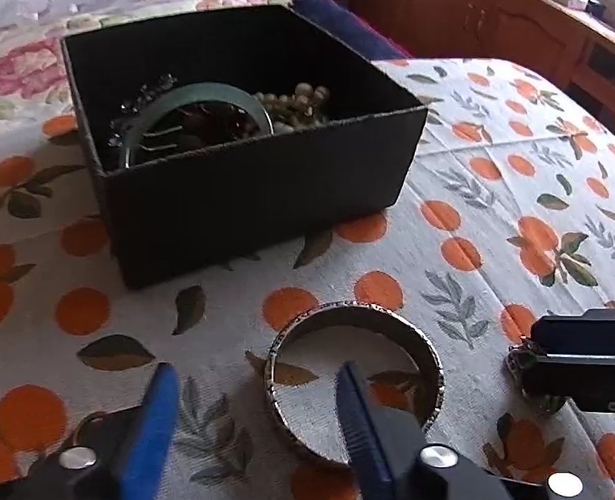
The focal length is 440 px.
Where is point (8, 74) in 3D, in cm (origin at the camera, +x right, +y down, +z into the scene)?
(-66.4, -41.1, 76.8)

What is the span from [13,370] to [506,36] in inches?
59.29

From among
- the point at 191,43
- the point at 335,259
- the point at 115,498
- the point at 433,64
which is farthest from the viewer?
the point at 433,64

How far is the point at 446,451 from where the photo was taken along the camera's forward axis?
77 millimetres

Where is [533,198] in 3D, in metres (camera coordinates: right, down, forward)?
(0.135, -0.031, 0.236)

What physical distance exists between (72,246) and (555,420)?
210mm

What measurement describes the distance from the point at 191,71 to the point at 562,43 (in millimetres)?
1274

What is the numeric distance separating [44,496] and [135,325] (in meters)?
0.094

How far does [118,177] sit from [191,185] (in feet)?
0.079

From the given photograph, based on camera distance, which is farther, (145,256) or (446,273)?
(446,273)

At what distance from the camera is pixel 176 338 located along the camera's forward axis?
14.7 centimetres

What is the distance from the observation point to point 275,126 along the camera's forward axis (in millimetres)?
192

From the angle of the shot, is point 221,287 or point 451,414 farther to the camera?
point 221,287

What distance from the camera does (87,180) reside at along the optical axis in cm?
19.1

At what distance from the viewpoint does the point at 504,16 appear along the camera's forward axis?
1171mm

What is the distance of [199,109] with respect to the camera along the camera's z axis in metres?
0.197

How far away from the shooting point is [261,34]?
0.230 meters

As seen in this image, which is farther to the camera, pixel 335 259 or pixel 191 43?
pixel 191 43

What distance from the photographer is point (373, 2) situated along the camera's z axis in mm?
1624

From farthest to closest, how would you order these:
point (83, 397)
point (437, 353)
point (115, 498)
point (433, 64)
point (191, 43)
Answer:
point (433, 64) → point (191, 43) → point (437, 353) → point (83, 397) → point (115, 498)

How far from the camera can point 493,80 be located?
34.4 centimetres

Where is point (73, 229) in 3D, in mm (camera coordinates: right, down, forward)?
(-100, -9, 170)

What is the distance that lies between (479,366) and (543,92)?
1.054 ft
